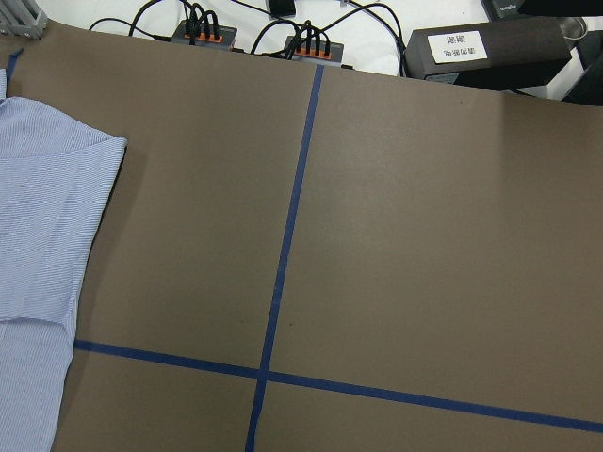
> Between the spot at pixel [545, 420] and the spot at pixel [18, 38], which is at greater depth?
the spot at pixel [18, 38]
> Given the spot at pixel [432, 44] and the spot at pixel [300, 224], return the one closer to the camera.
the spot at pixel [300, 224]
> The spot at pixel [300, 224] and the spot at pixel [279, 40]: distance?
36.6 cm
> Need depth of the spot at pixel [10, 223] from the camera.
50.8 cm
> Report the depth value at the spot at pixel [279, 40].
72.0 cm
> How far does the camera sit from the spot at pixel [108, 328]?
47.8 cm
